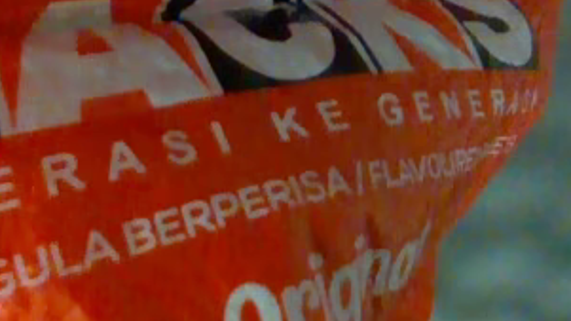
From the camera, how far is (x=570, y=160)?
0.596ft

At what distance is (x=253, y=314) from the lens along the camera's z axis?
6.8cm

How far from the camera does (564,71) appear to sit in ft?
0.57

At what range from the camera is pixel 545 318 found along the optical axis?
0.20m

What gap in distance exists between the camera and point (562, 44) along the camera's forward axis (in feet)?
0.56

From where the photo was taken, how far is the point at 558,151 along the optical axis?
18.0cm

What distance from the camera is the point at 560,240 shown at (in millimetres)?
190
